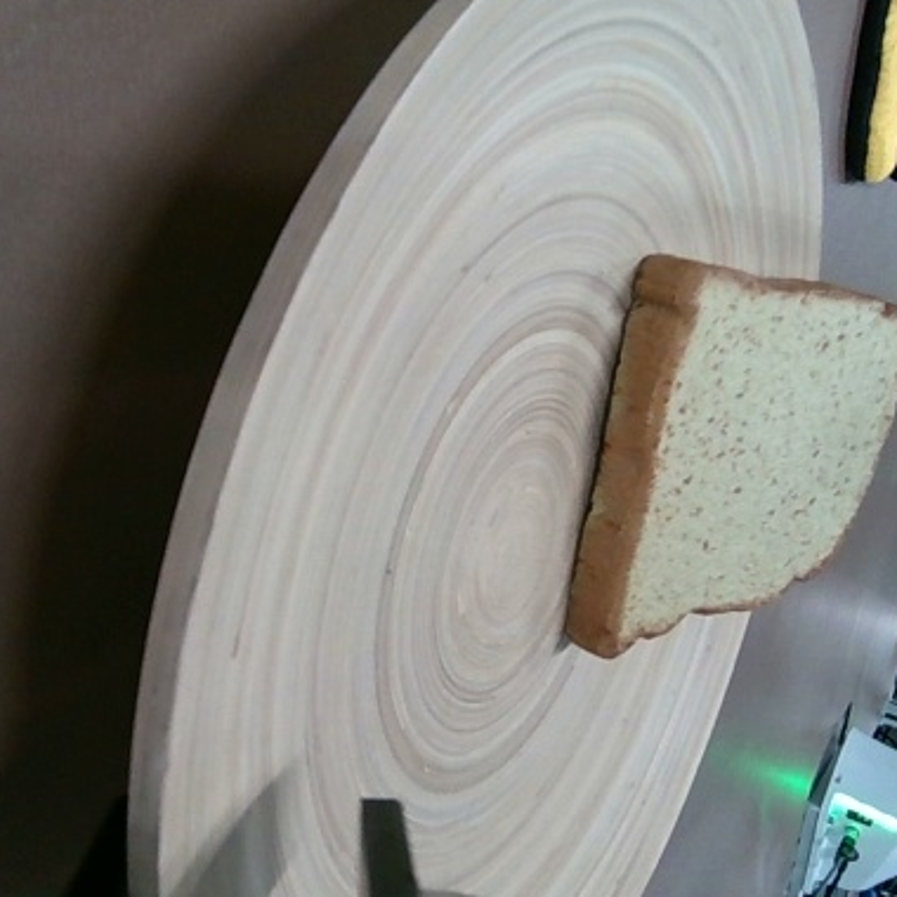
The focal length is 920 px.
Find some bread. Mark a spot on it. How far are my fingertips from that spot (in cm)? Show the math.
Where the fingertips would meet: pixel (259, 849), depth ≈ 16.4 cm
Bread: pixel (758, 385), depth ≈ 26.0 cm
Ahead = object depth - fingertip depth = 26.0 - 16.4 = 9.6 cm
Right of the fingertips ≈ 13.7 cm
Down from the fingertips ≈ -9.6 cm
Straight-line distance = √(ahead² + right² + down²) = √(9.6² + 13.7² + (-9.6)²) = 19.3 cm
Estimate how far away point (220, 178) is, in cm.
14.7
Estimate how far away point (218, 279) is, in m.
0.152
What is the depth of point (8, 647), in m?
0.136
